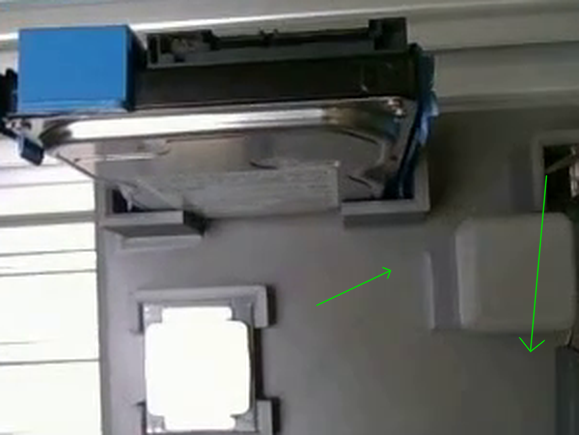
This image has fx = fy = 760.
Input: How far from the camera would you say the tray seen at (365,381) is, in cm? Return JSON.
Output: {"result_cm": 31.5}
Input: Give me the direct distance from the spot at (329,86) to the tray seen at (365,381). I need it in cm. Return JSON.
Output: {"result_cm": 17.0}
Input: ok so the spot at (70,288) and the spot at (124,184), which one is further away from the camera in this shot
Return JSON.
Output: {"result": "spot at (70,288)"}
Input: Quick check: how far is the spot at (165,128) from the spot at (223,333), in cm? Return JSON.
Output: {"result_cm": 14.2}
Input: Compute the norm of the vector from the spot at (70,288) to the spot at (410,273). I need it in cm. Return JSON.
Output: {"result_cm": 14.9}
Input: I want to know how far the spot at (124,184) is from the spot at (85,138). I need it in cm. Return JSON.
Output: {"result_cm": 5.8}
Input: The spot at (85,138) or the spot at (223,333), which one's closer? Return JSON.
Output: {"result": "spot at (85,138)"}
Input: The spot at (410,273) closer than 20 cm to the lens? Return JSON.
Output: {"result": false}
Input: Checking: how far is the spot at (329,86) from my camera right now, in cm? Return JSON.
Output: {"result_cm": 18.0}
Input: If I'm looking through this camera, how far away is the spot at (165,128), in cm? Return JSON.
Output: {"result_cm": 18.6}
